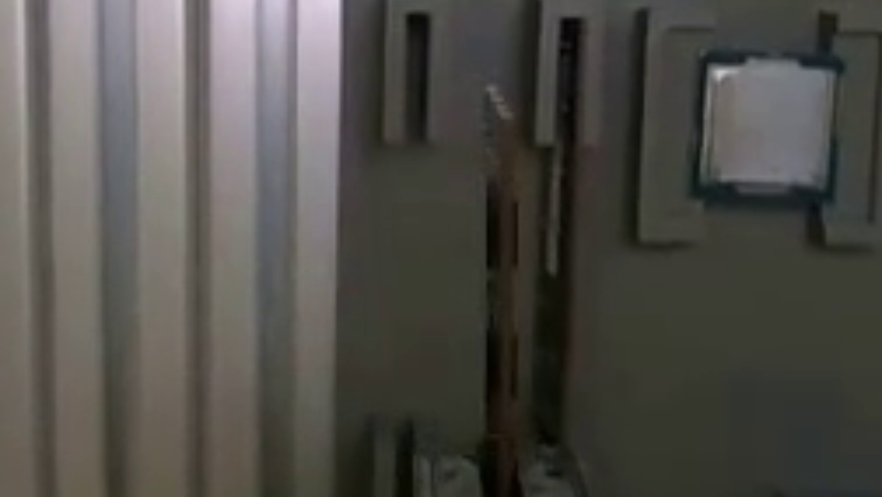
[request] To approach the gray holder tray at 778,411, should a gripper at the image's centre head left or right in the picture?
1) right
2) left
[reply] 1
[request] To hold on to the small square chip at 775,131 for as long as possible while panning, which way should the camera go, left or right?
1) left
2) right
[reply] 2
